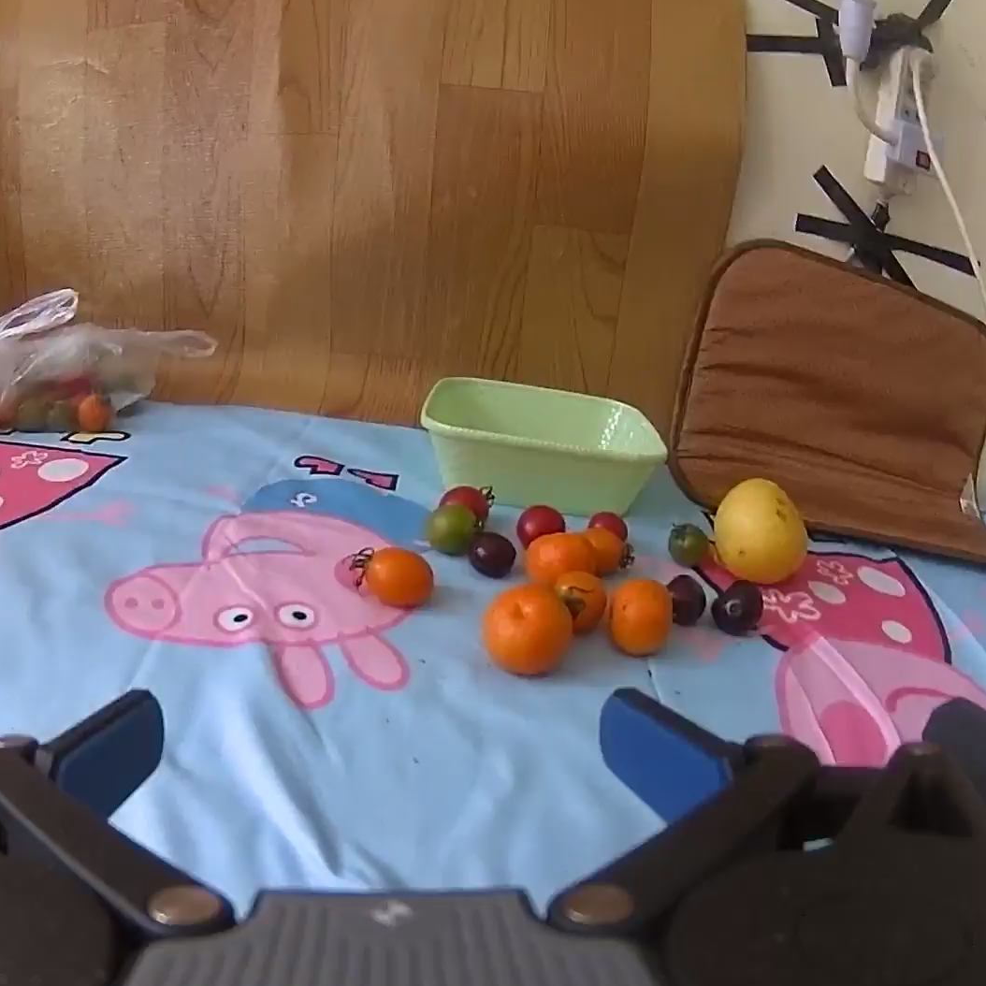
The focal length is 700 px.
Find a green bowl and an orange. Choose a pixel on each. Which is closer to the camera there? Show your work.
Green bowl: at (578, 455), depth ≈ 43.5 cm
Orange: at (526, 624), depth ≈ 30.3 cm
Comparison: 30.3 < 43.5
Answer: orange
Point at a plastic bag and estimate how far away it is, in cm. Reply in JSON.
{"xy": [37, 370], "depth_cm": 53.2}
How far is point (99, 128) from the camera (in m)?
0.568
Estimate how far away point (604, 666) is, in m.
0.320
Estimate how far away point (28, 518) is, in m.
0.404
